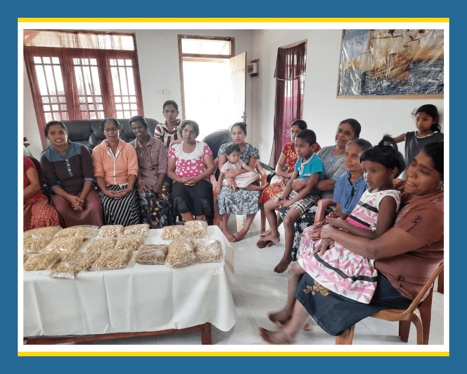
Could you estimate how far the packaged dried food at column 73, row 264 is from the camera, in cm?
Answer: Approximately 167cm.
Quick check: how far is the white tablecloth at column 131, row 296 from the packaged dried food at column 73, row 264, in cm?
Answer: roughly 34cm
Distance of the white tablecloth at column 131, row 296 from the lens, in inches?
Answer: Roughly 67in.
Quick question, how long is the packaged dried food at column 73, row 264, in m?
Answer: Roughly 0.27m at its longest.
